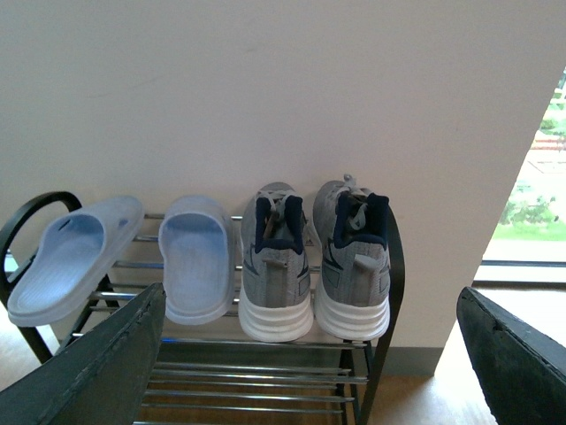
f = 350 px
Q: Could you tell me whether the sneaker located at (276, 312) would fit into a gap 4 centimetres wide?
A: No
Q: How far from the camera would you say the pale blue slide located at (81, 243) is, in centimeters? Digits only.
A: 45.5
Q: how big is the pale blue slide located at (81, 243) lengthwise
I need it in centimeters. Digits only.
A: 20.5
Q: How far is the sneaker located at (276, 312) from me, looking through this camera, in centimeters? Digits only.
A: 37.3
